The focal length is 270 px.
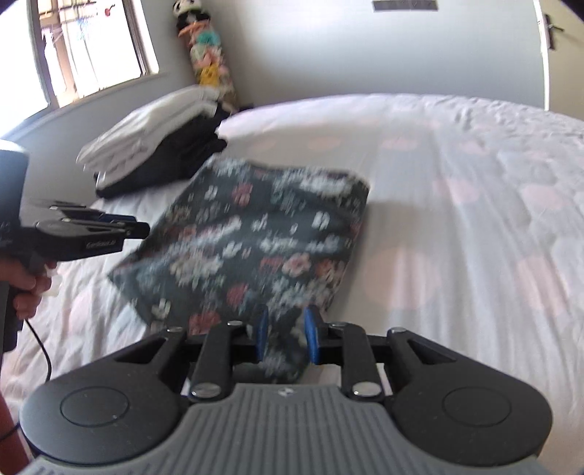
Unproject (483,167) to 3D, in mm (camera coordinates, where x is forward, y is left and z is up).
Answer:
(356, -325, 130)

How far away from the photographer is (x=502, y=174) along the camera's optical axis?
32.9 cm

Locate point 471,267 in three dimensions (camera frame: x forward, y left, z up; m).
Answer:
(0.219, -0.176, -0.021)

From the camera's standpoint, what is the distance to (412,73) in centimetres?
138.9

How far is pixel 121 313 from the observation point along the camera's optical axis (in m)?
0.276

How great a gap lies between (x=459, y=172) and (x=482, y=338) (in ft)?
0.960

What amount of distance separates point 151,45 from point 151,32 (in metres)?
0.122

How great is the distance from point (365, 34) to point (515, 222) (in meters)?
1.769

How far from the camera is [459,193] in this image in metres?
0.315

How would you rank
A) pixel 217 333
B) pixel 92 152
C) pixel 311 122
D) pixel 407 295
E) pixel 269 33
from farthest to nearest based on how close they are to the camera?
pixel 269 33, pixel 311 122, pixel 92 152, pixel 407 295, pixel 217 333

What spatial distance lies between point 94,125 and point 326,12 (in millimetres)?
1651

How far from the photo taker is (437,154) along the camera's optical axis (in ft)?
1.373

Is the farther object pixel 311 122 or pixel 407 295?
pixel 311 122

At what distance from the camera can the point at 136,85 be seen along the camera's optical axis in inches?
54.39

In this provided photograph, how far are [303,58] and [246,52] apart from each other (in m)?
0.462

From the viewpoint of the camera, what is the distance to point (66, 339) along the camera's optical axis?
255 mm

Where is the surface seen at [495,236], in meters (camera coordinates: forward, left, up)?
(0.239, -0.230, 0.009)

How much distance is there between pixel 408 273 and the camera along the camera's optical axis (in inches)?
9.28

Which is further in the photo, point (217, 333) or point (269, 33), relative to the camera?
point (269, 33)

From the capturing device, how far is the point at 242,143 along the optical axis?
0.691 metres

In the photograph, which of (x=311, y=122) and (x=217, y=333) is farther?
(x=311, y=122)

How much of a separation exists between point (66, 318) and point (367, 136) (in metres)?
0.655

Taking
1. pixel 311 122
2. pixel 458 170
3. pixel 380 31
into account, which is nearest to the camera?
pixel 458 170
